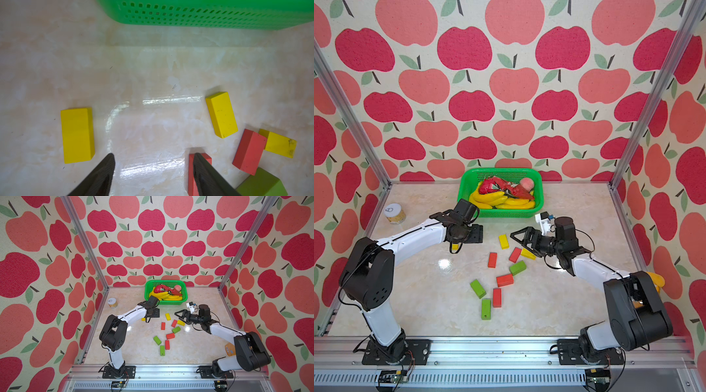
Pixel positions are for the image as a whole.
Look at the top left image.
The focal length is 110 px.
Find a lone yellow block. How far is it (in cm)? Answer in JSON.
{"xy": [77, 135], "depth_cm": 13.3}
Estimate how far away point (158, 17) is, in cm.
13.3
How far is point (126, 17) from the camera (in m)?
0.128
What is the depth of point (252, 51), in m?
0.187
